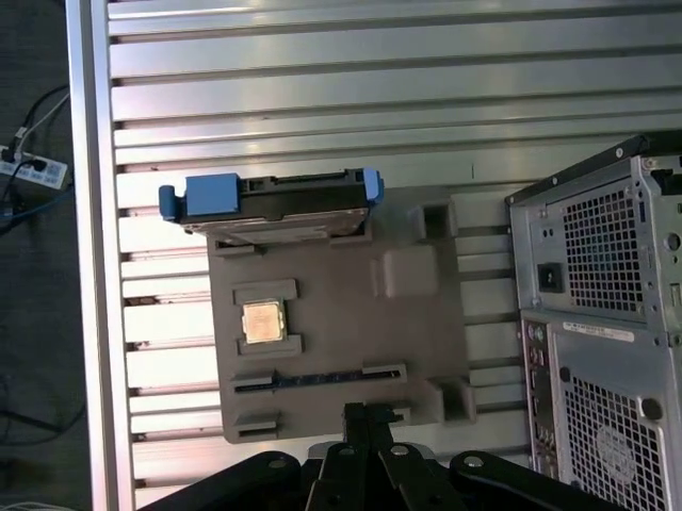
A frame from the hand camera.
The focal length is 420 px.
Is the disk located at [278, 203] nearer to the camera than the spot at [464, 273], or the other way round?
The disk located at [278, 203].

From this vantage point, how far off is the spot at [364, 72]?
38.7 cm.

Please estimate how far the spot at [249, 374] lies from the disk located at [278, 203].
18.9 cm.

Depth to the spot at [412, 96], please.
38.7 cm.

